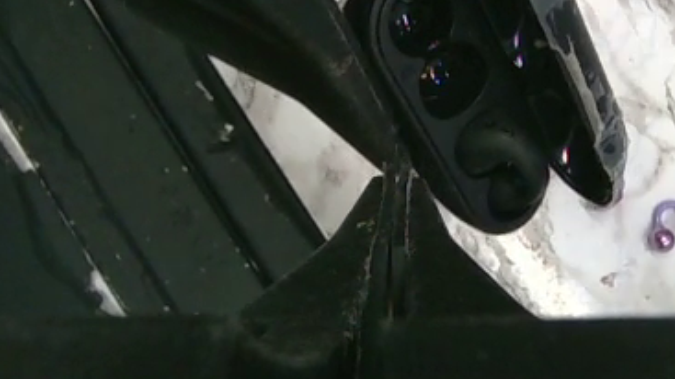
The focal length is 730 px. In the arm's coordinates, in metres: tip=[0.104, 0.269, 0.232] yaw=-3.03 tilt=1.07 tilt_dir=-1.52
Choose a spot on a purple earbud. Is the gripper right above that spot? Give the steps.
Purple earbud: pixel (663, 238)
Spot straight below the gripper: (364, 224)
Error right in the image ≈ 0.154 m
Error up in the image ≈ -0.007 m
Image right, in the arm's axes = (cos(yaw), sin(yaw)) = (cos(-3.03), sin(-3.03)) = (-0.994, -0.111)
Image up, in the arm's axes = (-sin(yaw), cos(yaw)) = (0.111, -0.994)
Move = error right × image right + error up × image up = 0.154 × (-0.994, -0.111) + (-0.007) × (0.111, -0.994) = (-0.154, -0.010) m
Goal = tip + move = (0.104, 0.269) + (-0.154, -0.010) = (-0.050, 0.259) m
Distance to move = √((-0.154)² + (-0.010)²) = 0.154 m
Lined up (within 0.02 m)? 0.154 ≥ 0.02, so no
